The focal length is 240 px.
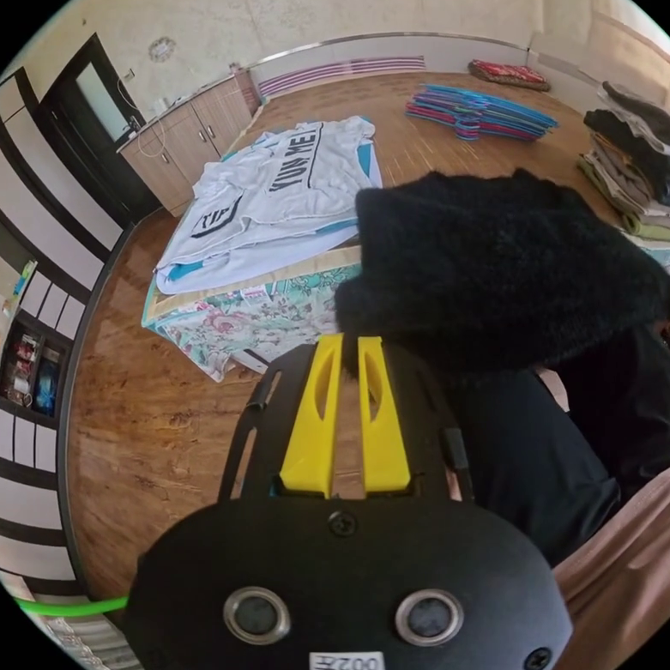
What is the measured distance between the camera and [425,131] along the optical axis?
54.1 cm

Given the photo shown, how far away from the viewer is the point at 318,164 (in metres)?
0.537

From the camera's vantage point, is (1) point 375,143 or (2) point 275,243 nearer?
(2) point 275,243

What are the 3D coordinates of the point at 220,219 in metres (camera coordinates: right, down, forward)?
(-0.284, -0.282, 0.524)

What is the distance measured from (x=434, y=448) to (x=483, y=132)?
0.898m

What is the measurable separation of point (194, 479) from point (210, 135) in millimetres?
2097

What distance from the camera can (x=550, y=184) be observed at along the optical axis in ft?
0.929

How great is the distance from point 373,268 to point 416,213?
0.371ft

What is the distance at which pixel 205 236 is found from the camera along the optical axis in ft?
1.651

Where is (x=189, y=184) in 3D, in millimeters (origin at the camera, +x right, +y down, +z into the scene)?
(-1231, -1227, 1584)

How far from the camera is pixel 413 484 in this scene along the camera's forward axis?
0.191 ft

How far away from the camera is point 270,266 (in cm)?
40.7

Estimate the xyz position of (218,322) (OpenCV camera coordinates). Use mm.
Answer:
(-249, -25, 487)

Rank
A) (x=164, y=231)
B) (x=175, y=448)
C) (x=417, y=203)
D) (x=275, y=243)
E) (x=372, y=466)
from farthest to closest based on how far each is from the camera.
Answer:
(x=164, y=231) → (x=175, y=448) → (x=275, y=243) → (x=417, y=203) → (x=372, y=466)

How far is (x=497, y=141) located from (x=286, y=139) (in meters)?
0.667

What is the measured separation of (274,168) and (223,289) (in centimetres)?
41.5

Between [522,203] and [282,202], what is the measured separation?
1.528 feet

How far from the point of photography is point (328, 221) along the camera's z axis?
0.412 m

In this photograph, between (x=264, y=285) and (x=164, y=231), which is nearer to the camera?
(x=264, y=285)

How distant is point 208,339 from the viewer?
562 mm

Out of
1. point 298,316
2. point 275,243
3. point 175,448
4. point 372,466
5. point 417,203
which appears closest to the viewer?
point 372,466

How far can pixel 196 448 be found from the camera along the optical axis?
88.8cm

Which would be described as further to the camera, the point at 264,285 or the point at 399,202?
the point at 264,285
